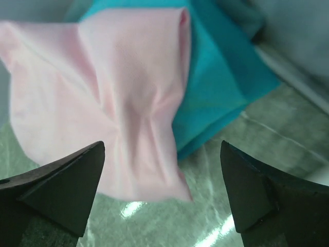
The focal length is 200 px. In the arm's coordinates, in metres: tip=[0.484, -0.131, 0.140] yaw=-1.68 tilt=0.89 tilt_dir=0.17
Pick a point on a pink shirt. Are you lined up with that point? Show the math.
Pink shirt: at (103, 103)
Going straight down, the gripper lands at: (175, 141)
Offset right in the image ~ -0.066 m
Offset up in the image ~ 0.035 m
Image right, in the arm's axes = (cos(yaw), sin(yaw)) = (cos(-1.68), sin(-1.68)) = (-0.109, -0.994)
Image up, in the arm's axes = (-sin(yaw), cos(yaw)) = (0.994, -0.109)
Move = offset right * image right + offset up * image up = -0.066 * (-0.109, -0.994) + 0.035 * (0.994, -0.109) = (0.042, 0.062) m
Goal = tip + move = (0.484, -0.131) + (0.042, 0.062) = (0.526, -0.069) m
Length of the move = sqrt(0.042**2 + 0.062**2) = 0.075 m
Lined up (within 0.02 m)? 0.075 >= 0.02, so no
